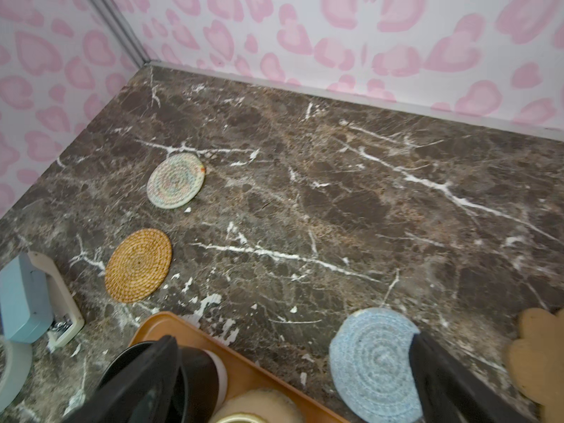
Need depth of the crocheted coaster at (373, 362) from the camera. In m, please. Around 0.253 m
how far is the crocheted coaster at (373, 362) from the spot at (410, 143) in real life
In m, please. Around 0.297 m
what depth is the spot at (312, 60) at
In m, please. Around 0.446 m
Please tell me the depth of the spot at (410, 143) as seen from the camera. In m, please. Around 0.367 m
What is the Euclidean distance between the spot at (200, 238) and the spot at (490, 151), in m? Around 0.448 m
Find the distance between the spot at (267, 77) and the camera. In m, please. Around 0.525 m
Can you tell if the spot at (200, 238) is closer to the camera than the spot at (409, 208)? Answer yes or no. No
